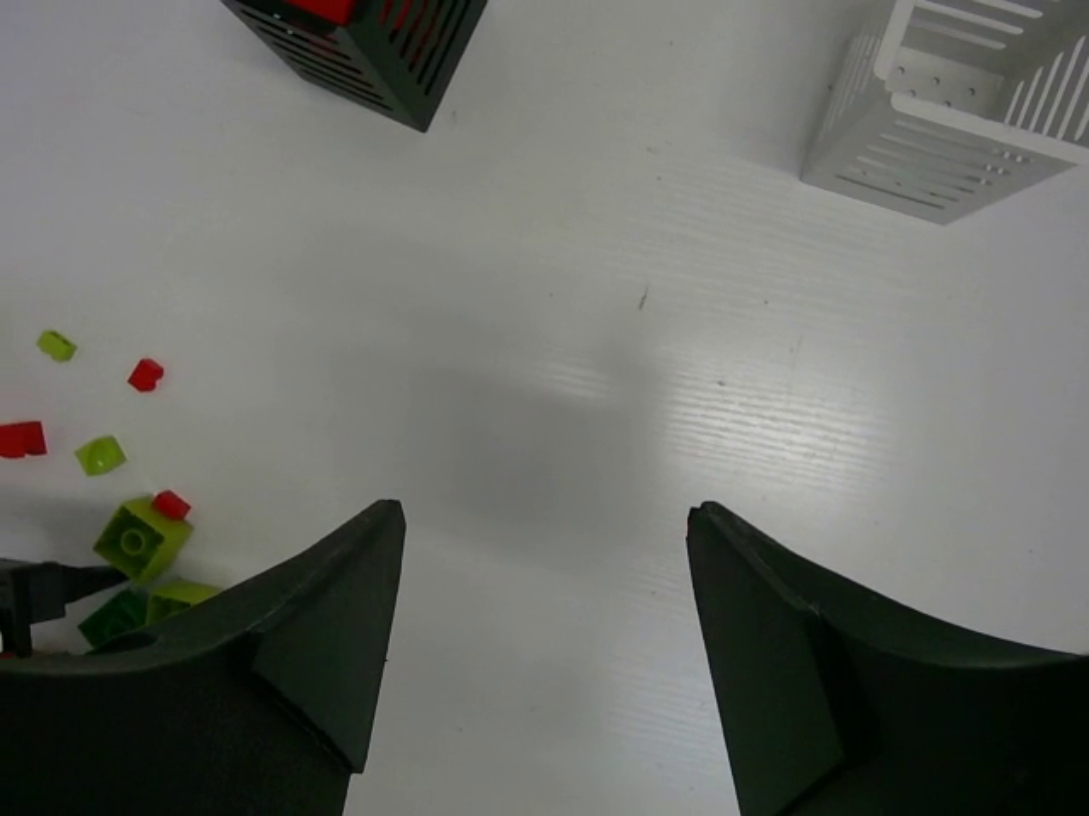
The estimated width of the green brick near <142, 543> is 4 cm.
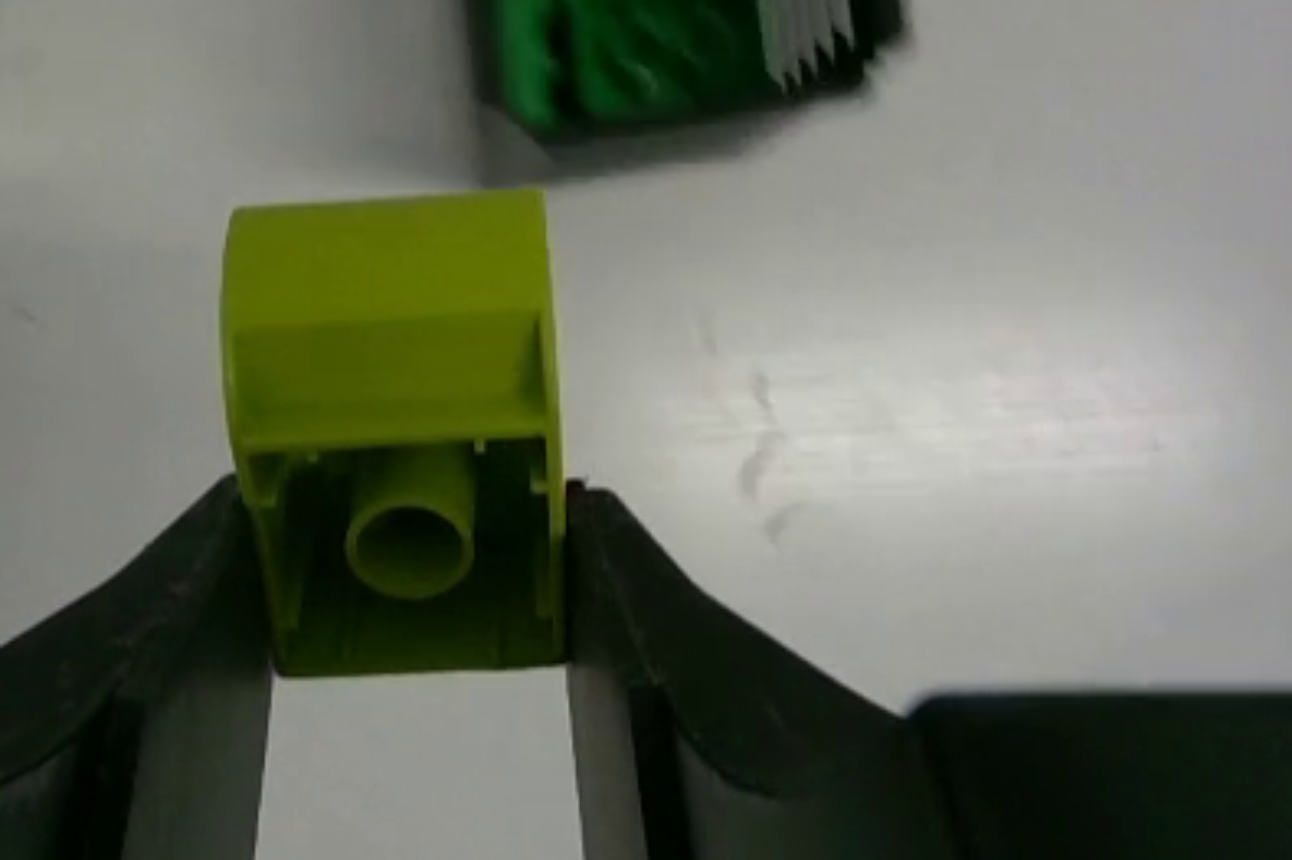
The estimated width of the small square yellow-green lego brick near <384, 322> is 3 cm.
